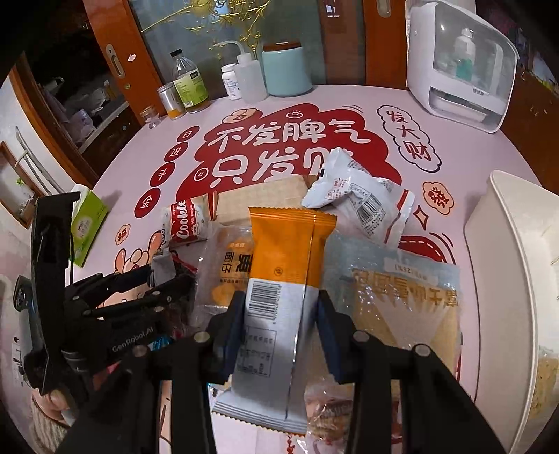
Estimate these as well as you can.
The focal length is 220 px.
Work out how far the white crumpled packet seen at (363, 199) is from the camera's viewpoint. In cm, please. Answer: Measured from the camera, the white crumpled packet seen at (363, 199) is 18.2 cm away.
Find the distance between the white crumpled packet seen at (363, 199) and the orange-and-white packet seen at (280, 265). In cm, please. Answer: The real-world distance between the white crumpled packet seen at (363, 199) and the orange-and-white packet seen at (280, 265) is approximately 11.5 cm.
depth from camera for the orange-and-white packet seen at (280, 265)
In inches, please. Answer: Relative to the camera, the orange-and-white packet seen at (280, 265) sits at a depth of 4.4 in.
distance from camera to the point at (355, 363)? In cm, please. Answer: In camera coordinates, the point at (355, 363) has a depth of 6.6 cm.
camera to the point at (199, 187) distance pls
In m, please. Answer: From the viewpoint of this photo, the point at (199, 187) is 0.294 m away.
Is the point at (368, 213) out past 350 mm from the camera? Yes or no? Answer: No
